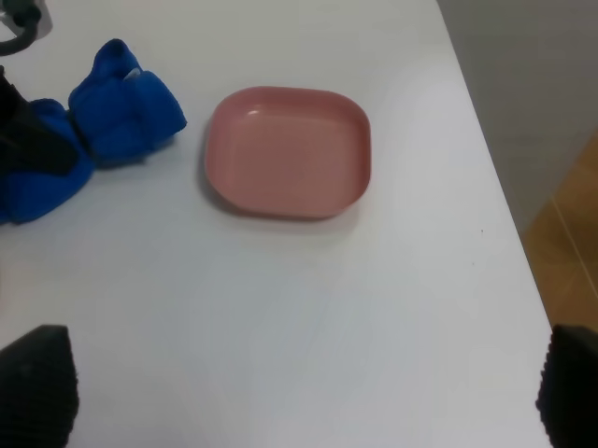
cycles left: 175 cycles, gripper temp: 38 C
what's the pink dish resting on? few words the white table
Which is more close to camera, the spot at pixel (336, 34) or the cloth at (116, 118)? cloth at (116, 118)
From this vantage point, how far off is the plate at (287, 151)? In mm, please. 517
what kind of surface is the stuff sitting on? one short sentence It's all on a plain white tabletop.
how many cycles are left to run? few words 175 cycles
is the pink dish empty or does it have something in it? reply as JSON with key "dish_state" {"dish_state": "empty"}
